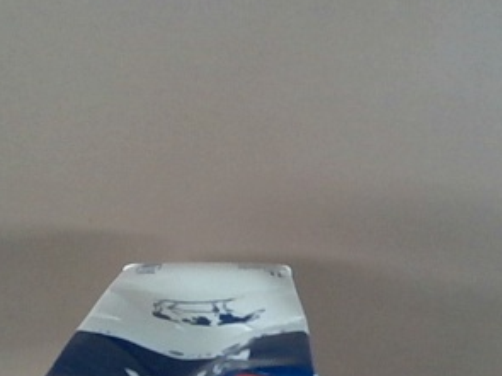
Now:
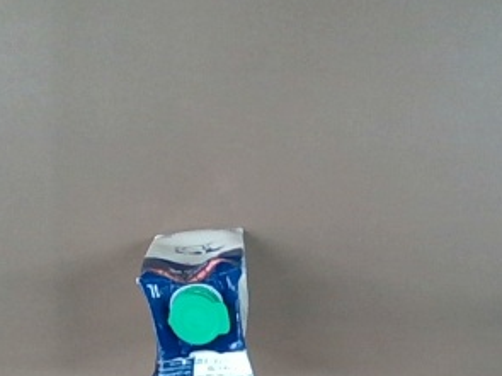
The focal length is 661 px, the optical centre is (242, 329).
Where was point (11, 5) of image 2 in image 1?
out of view
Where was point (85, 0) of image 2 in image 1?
out of view
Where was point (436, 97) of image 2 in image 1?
out of view
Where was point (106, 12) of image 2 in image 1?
out of view
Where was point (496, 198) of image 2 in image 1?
out of view
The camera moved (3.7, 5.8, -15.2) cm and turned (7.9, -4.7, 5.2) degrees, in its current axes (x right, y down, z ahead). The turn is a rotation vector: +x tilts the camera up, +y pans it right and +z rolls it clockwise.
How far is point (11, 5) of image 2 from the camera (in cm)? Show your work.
In image 1: out of view, so can't triangulate
Depth ≈ 50.1 cm
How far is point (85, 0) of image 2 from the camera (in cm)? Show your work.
In image 1: out of view, so can't triangulate
Depth ≈ 50.1 cm
